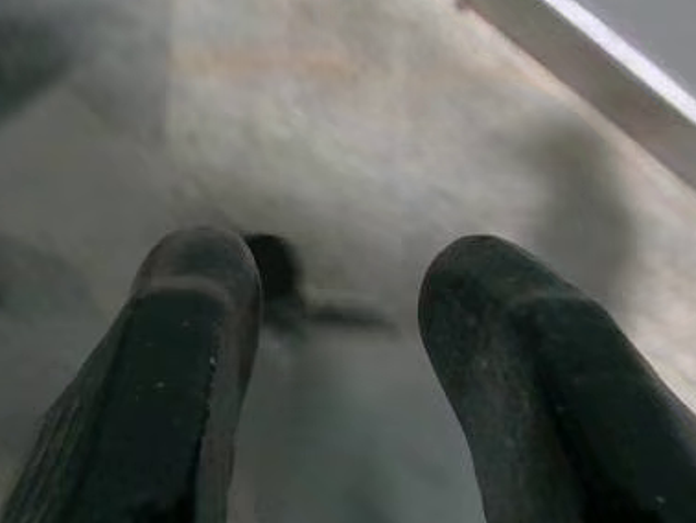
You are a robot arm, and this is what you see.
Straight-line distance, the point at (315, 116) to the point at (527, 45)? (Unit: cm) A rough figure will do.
That's roughly 21 cm.
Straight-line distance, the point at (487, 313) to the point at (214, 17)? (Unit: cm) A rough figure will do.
That's roughly 61 cm.
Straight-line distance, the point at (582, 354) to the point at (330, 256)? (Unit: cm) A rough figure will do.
That's roughly 59 cm.
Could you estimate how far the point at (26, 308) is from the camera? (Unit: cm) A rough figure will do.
It's 60 cm away.
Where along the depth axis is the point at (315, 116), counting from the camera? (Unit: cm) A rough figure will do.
I'd say 66 cm.
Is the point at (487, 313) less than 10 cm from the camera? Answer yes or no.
yes
